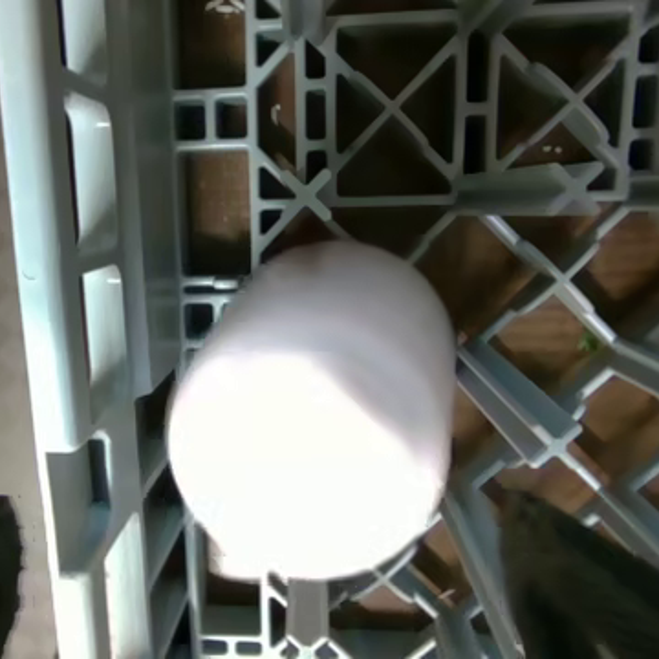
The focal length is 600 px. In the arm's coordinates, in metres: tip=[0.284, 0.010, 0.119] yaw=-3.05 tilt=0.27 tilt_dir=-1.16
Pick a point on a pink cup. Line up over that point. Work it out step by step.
Pink cup: at (319, 412)
Spot straight below the gripper: (257, 483)
Gap right in the image: about 0.011 m
Gap up in the image: about 0.015 m
Image right, in the arm's axes = (cos(yaw), sin(yaw)) = (cos(-3.05), sin(-3.05)) = (-0.996, -0.091)
Image up, in the arm's axes = (-sin(yaw), cos(yaw)) = (0.091, -0.996)
Move = gap right * image right + gap up * image up = 0.011 * (-0.996, -0.091) + 0.015 * (0.091, -0.996) = (-0.010, -0.016) m
Target = tip + move = (0.284, 0.010) + (-0.010, -0.016) = (0.274, -0.006) m
Length of the move = sqrt((-0.010)^2 + (-0.016)^2) = 0.019 m
Lined up before the move (within 0.02 m)? 0.019 < 0.02, so yes
